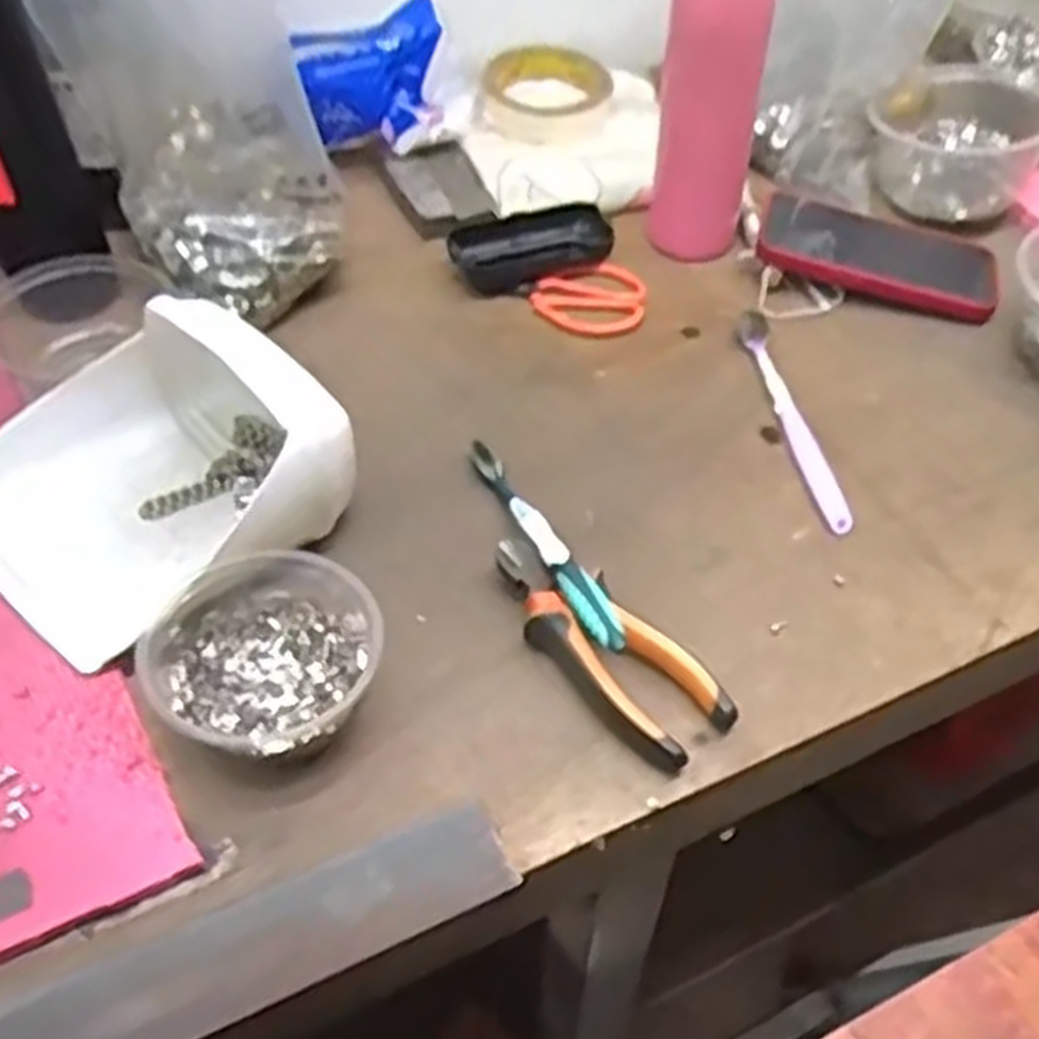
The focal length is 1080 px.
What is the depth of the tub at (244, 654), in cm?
52.0
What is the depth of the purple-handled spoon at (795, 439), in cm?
66.1
